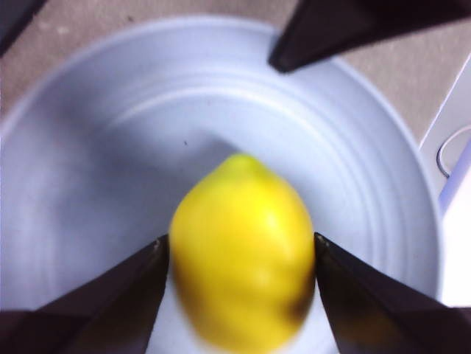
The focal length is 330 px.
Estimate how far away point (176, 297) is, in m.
0.121
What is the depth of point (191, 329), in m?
0.119
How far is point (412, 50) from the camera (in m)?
0.290
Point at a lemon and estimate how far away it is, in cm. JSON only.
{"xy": [243, 240], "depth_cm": 10.3}
